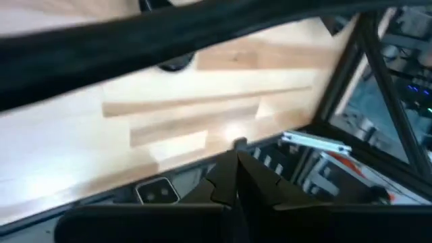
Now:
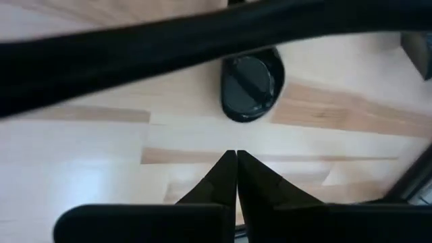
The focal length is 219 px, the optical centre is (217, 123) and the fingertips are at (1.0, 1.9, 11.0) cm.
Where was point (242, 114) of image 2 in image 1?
[171, 65]
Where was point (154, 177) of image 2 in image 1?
[117, 127]
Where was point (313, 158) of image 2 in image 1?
[241, 96]
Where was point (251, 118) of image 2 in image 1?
[178, 67]
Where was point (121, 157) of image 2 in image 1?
[83, 113]
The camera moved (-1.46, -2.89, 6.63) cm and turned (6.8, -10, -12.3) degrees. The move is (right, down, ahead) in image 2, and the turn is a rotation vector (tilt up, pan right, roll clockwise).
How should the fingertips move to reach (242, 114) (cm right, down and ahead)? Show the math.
In image 1: (171, 65)
Lens distortion: small
Corrected for the turn = (171, 65) rotated by (-6.8, 10, 12.3) degrees = (220, 89)
Disparity in y = 89 - 114 = -25 px
Pixels from centre = 89 - 123 = -34 px
Depth = (focal length × move down - pixels from centre × move ahead) / disparity = (219 × (-2.89) - (-34) × 6.63) / (-25) = (-632.91 - (-225.42)) / (-25) = -407.49 / (-25) = 16.3 cm
Right of the camera = (x - centre x) × depth / focal length = (242 - 217) × 16.3 / 219 = 1.9 cm
Down from the camera = (y - centre y) × depth / focal length = (114 - 123) × 16.3 / 219 = -0.7 cm
Offset = (right, down, depth) - fingertips = (1.9, -0.7, 16.3) - (1.0, 1.9, 11.0) = (0.9, -2.6, 5.3) cm
Is that point where the fingertips would close? no
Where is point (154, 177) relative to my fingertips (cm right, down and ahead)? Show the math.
In image 1: (117, 127)
Lens distortion: small
Corrected for the turn = (117, 127) rotated by (-6.8, 10, 12.3) degrees = (158, 136)
Disparity in y = 136 - 177 = -41 px
Pixels from centre = 136 - 123 = 13 px
Depth = (focal length × move down - pixels from centre × move ahead) / disparity = (219 × (-2.89) - 13 × 6.63) / (-41) = (-632.91 - 86.19) / (-41) = -719.1 / (-41) = 17.5 cm
Right of the camera = (x - centre x) × depth / focal length = (154 - 217) × 17.5 / 219 = -5.0 cm
Down from the camera = (y - centre y) × depth / focal length = (177 - 123) × 17.5 / 219 = 4.3 cm
Offset = (right, down, depth) - fingertips = (-5.0, 4.3, 17.5) - (1.0, 1.9, 11.0) = (-6.0, 2.4, 6.5) cm
Is that point where the fingertips would close? no
